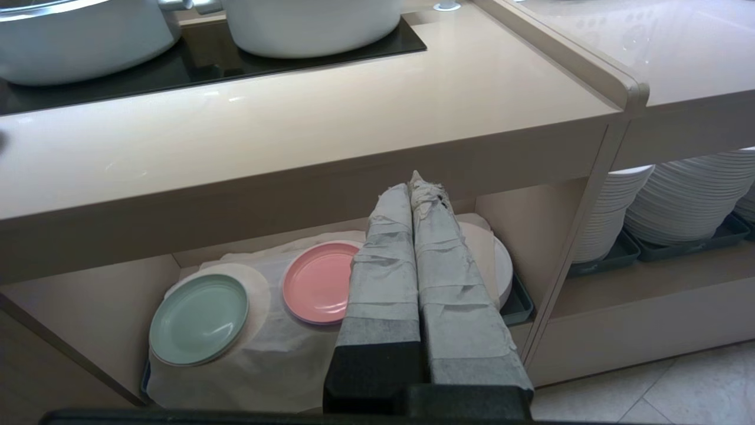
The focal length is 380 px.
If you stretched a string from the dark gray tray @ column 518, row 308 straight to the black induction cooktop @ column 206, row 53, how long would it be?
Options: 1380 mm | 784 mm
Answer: 784 mm
